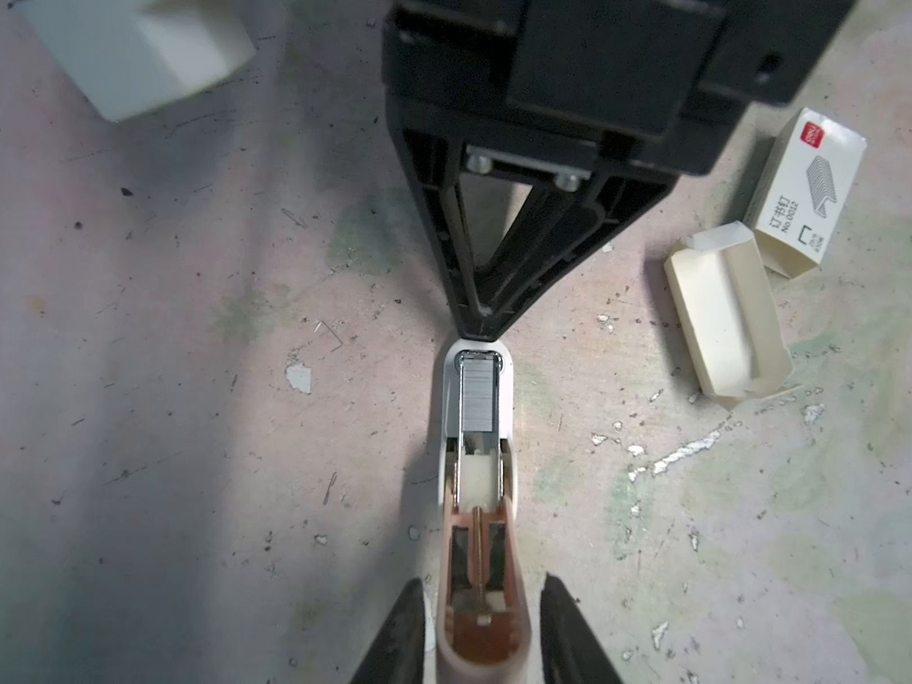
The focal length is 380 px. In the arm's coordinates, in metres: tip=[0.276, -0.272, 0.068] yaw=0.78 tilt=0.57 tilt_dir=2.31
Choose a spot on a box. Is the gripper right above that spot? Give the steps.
Box: at (812, 165)
Spot straight below the gripper: (474, 550)
Error right in the picture ~ 0.135 m
Error up in the picture ~ 0.134 m
Picture right, in the arm's axes = (cos(yaw), sin(yaw)) = (cos(0.78), sin(0.78)) = (0.711, 0.703)
Picture up, in the arm's axes = (-sin(yaw), cos(yaw)) = (-0.703, 0.711)
Move = error right * picture right + error up * picture up = 0.135 * (0.711, 0.703) + 0.134 * (-0.703, 0.711) = (0.002, 0.190) m
Target = tip + move = (0.276, -0.272) + (0.002, 0.190) = (0.278, -0.082) m
Distance to move = sqrt(0.002**2 + 0.190**2) = 0.190 m
Lined up (within 0.02 m)? 0.190 >= 0.02, so no
